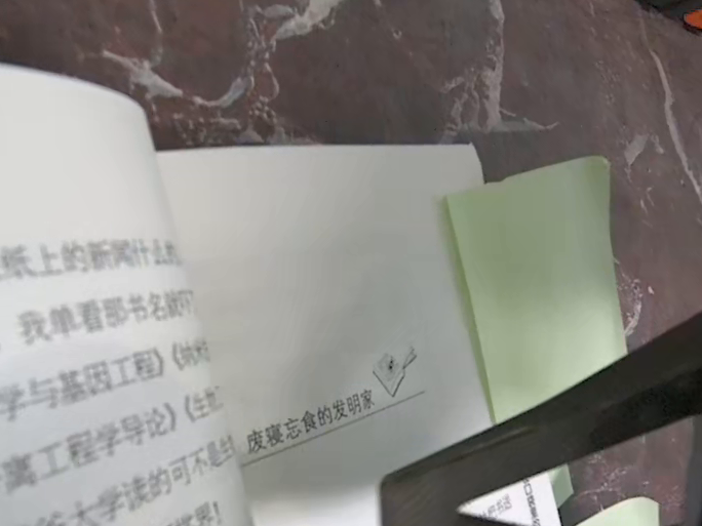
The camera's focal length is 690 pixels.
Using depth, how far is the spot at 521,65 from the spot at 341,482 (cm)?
19.4 cm
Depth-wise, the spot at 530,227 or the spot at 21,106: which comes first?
the spot at 21,106
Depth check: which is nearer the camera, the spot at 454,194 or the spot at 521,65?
the spot at 454,194
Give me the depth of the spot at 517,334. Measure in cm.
21.1 cm
